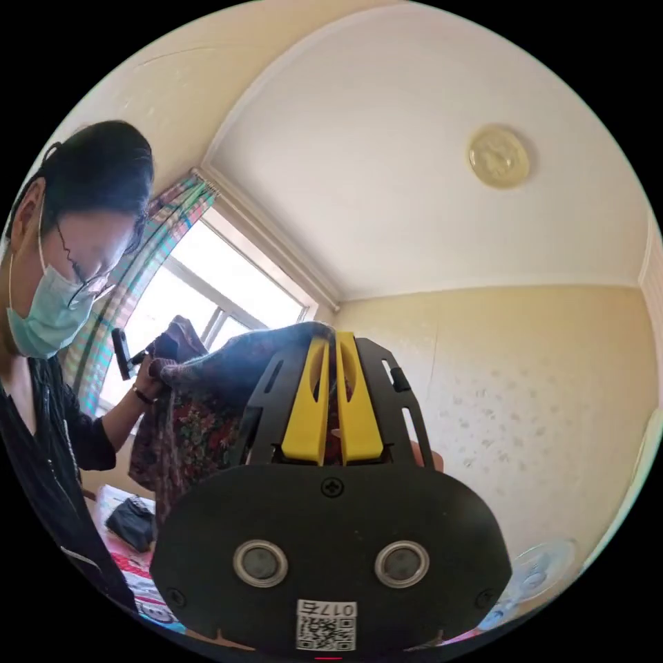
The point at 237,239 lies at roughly 146.8 cm from the camera.
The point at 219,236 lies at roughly 142.8 cm from the camera.
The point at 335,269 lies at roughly 196.7 cm from the camera.
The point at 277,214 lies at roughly 148.1 cm from the camera.
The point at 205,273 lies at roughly 138.6 cm from the camera.
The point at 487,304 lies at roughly 127.8 cm from the camera.
